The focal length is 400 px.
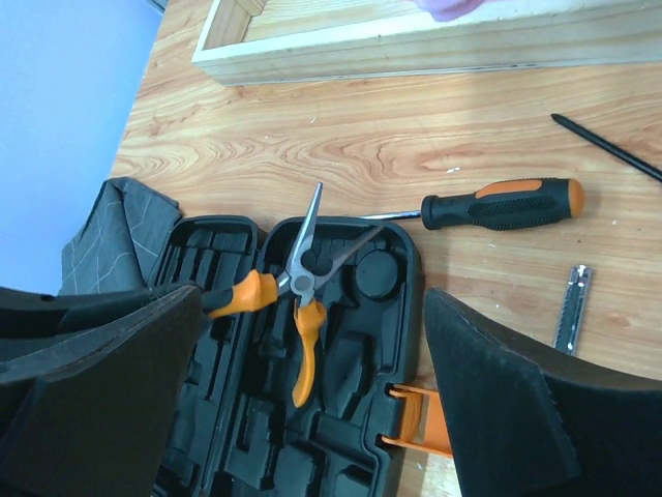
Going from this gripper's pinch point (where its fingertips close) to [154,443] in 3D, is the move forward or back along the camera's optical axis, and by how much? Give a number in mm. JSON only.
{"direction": "back", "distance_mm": 38}

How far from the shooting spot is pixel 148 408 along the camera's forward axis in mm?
107

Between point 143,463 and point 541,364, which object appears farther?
point 143,463

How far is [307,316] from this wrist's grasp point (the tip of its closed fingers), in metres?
0.093

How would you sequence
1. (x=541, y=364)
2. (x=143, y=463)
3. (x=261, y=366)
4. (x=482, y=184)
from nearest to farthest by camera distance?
(x=541, y=364)
(x=143, y=463)
(x=482, y=184)
(x=261, y=366)

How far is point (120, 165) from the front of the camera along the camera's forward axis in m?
0.637

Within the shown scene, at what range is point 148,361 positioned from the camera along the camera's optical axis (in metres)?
0.107

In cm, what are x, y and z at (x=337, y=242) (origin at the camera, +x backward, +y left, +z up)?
(-33.6, -0.8, 0.2)

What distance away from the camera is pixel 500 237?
10.47 inches

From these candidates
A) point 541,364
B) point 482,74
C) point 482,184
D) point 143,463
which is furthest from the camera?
point 482,74

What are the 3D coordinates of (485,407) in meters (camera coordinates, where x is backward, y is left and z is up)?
(-0.093, -0.037, -0.038)

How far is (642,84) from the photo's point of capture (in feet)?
0.792

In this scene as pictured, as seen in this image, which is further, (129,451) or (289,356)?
(289,356)

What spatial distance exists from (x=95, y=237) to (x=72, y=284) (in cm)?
8.0

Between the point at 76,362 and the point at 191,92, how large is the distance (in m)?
0.558

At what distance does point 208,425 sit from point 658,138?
1.264 ft

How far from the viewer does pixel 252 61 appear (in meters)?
0.421

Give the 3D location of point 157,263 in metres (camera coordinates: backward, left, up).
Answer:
(-0.443, 0.188, -0.020)

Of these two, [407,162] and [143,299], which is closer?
[143,299]

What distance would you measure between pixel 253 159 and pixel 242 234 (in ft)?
0.302

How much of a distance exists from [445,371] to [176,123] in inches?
21.65

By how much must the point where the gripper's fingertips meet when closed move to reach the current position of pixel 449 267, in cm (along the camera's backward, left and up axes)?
(-13.2, -9.1, 0.4)

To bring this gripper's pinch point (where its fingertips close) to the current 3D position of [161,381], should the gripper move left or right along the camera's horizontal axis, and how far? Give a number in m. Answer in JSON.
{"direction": "left", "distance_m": 0.042}

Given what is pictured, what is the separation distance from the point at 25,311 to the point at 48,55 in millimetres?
595

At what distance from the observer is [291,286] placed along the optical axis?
0.231 metres

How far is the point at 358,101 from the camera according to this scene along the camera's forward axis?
0.373m

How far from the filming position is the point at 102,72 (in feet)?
2.218
